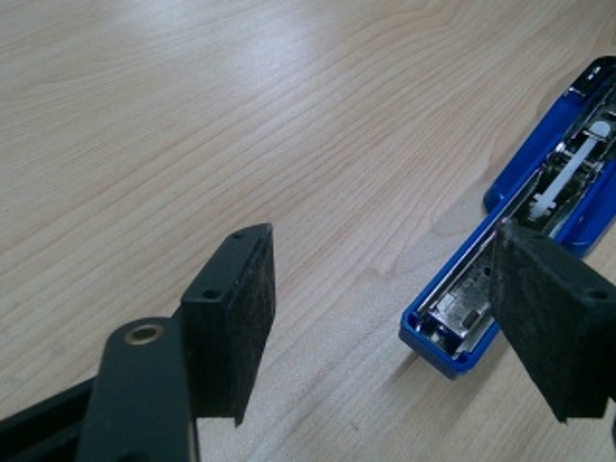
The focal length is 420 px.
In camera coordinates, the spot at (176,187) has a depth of 209 mm.
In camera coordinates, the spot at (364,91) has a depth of 241 mm.
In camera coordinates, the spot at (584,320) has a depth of 64 mm.
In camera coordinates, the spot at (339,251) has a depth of 183 mm.
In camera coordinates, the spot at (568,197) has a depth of 152 mm.
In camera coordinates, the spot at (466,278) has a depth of 121 mm.
